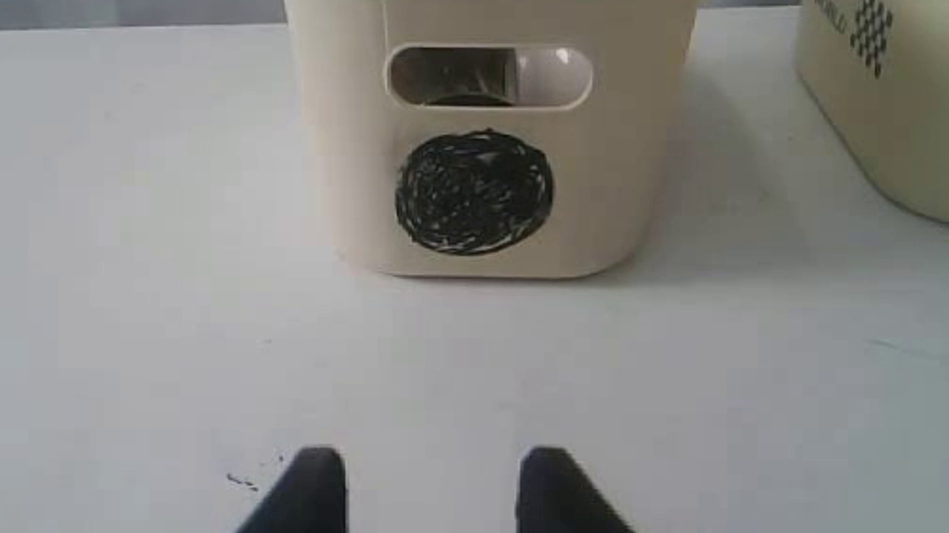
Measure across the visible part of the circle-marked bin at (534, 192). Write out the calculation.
Actual size ~ 14.8 cm
Opposite edges: (297, 65), (682, 65)
Size in pixels = 682 - 297 = 385 px
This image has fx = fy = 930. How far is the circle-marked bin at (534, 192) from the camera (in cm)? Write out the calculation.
Distance from the camera = focal length * actual size / size in pixels = 930 * 14.8 / 385 = 35.8 cm
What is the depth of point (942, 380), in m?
0.372
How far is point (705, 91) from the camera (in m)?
0.594
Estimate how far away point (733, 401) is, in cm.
36.2
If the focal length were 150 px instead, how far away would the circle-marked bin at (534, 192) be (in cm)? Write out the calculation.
Distance from the camera = focal length * actual size / size in pixels = 150 * 14.8 / 385 = 5.8 cm
